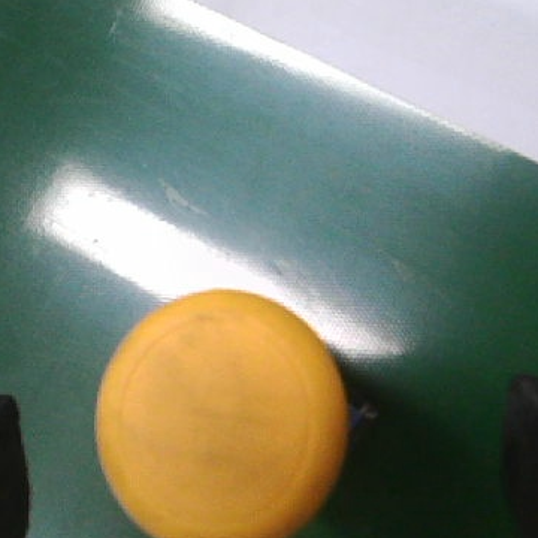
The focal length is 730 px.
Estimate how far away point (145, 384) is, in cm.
11.6
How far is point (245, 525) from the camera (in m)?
0.11
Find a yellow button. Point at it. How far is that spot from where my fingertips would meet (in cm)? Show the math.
Where the fingertips would meet: pixel (274, 444), depth ≈ 11.7 cm
Yellow button: pixel (221, 401), depth ≈ 11.3 cm
Ahead = object depth − fingertip depth = 11.3 − 11.7 = -0.4 cm
Right of the fingertips ≈ -0.8 cm
Down from the fingertips ≈ -0.8 cm
Straight-line distance = √(ahead² + right² + down²) = √((-0.4)² + (-0.8)² + (-0.8)²) = 1.2 cm
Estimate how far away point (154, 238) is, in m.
0.19
